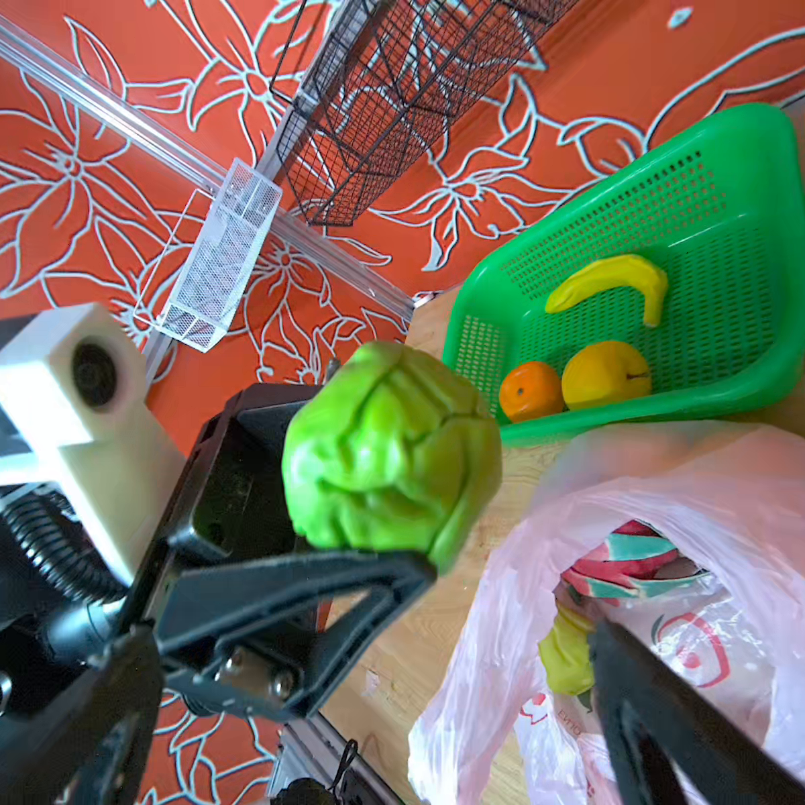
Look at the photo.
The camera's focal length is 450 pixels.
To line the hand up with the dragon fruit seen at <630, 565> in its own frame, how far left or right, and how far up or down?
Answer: right 0.196 metres, down 0.181 metres
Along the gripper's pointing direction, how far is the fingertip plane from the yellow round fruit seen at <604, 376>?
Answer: 0.312 metres
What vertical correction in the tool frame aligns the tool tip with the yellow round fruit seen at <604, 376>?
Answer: down 0.089 metres
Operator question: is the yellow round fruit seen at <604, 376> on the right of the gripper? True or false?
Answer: true
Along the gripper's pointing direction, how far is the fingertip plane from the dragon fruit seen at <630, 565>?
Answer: 0.188 metres
